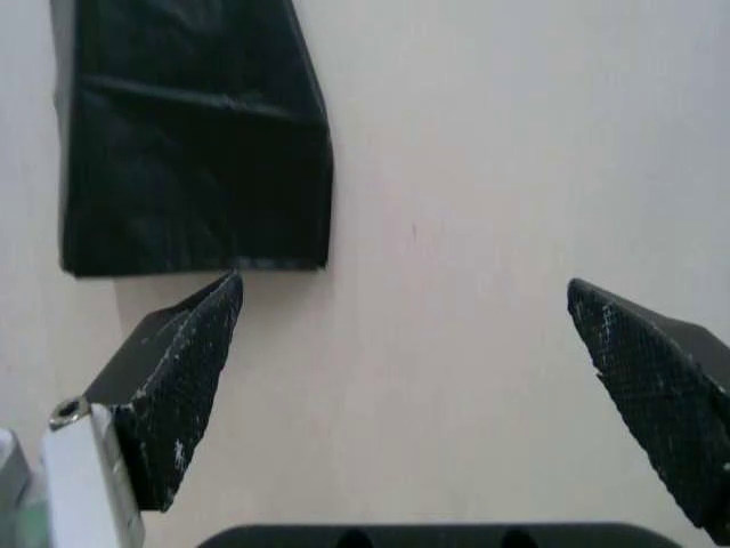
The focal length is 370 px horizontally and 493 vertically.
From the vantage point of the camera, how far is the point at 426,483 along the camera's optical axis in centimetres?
47.0

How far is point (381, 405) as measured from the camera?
17.68 inches

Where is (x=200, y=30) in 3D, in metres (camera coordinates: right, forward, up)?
(-0.141, 0.320, 0.159)

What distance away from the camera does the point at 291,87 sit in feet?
1.142

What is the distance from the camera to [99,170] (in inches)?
11.84

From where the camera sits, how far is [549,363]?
1.379 feet

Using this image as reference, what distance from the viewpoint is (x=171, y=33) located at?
12.30 inches

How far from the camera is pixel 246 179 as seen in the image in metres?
0.351

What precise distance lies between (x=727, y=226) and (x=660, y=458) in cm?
42.1

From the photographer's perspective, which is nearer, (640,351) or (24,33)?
(640,351)

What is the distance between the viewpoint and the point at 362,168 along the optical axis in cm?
38.5

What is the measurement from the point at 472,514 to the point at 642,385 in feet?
1.482

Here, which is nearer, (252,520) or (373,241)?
(373,241)

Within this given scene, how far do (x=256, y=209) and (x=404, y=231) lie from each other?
154mm

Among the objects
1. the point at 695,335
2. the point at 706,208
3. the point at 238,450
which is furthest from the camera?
the point at 238,450

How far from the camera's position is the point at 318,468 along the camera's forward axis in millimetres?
478

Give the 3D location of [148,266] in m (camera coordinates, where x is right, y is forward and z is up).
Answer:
(-0.189, 0.326, 0.005)

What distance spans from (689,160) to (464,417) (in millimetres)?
303

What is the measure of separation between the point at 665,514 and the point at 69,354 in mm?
767

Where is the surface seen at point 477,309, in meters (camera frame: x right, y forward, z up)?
(0.129, 0.411, -0.029)

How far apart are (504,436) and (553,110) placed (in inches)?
11.11

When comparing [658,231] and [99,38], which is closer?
[99,38]

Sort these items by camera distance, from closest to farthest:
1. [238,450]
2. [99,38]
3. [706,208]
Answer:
[99,38] < [706,208] < [238,450]
